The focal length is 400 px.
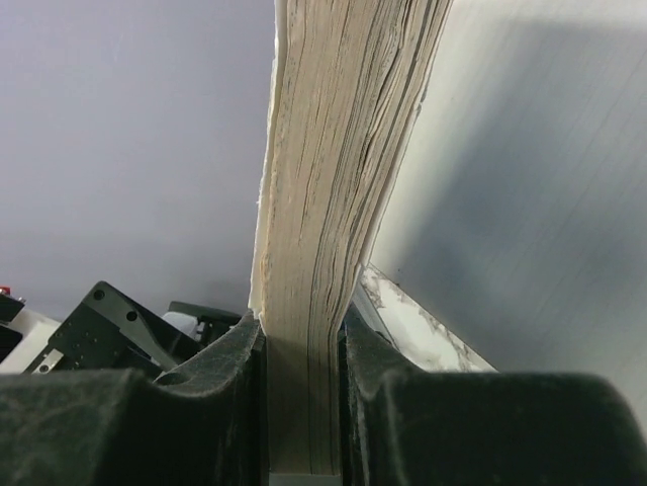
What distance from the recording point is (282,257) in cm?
9.7

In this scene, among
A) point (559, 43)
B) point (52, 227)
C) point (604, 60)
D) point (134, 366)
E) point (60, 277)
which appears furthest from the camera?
point (60, 277)

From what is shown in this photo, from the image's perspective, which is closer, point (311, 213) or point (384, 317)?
point (311, 213)

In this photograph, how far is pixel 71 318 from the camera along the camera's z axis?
0.31 meters

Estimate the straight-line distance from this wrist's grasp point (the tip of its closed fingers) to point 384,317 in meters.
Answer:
0.59

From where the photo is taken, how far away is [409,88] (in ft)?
0.29

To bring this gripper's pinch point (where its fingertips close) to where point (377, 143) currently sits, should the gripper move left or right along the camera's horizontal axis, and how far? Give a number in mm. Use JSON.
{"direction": "right", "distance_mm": 17}

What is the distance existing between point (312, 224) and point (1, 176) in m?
0.63

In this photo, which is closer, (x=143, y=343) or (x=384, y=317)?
(x=143, y=343)

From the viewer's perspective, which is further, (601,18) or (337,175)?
(601,18)

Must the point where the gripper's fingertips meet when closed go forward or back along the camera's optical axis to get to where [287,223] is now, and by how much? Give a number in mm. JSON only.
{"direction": "back", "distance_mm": 55}

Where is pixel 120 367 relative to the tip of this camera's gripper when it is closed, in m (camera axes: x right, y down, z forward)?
(-0.161, 0.078, 0.169)

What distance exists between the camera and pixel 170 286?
2.411 ft

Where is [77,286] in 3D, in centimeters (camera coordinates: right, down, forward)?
(-42.6, 6.8, 67.0)

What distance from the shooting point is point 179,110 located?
554 mm

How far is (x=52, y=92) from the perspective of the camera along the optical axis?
49.8cm

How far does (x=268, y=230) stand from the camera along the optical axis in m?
0.10

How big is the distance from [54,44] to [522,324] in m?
0.65

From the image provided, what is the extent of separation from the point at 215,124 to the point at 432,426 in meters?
0.61

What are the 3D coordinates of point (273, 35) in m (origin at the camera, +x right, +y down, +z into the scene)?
(-0.072, -0.284, 0.533)

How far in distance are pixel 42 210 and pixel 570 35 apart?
73.3 centimetres

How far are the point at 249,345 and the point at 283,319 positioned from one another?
16 millimetres

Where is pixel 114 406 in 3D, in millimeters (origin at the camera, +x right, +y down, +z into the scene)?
(-17, 13, 32)

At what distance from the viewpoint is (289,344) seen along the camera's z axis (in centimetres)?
10.2

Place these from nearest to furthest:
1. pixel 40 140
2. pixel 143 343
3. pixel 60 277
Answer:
1. pixel 143 343
2. pixel 40 140
3. pixel 60 277

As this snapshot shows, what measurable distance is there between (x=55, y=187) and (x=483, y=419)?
0.68m

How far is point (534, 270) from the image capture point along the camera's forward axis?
44.9 centimetres
